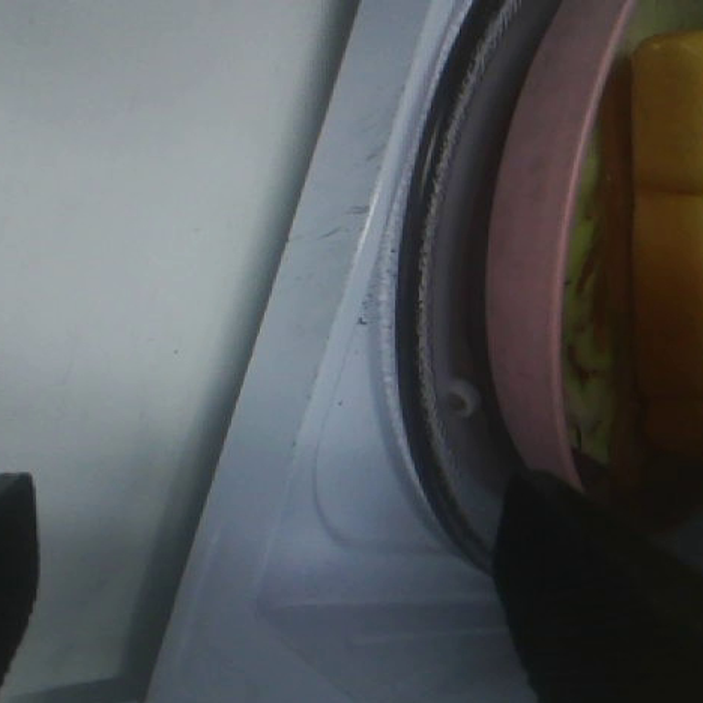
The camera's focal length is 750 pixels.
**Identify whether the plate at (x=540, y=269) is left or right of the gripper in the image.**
right

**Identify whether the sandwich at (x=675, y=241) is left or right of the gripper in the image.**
right

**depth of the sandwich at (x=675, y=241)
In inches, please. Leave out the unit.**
8.1

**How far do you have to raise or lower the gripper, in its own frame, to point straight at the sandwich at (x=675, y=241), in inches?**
up by 0.8

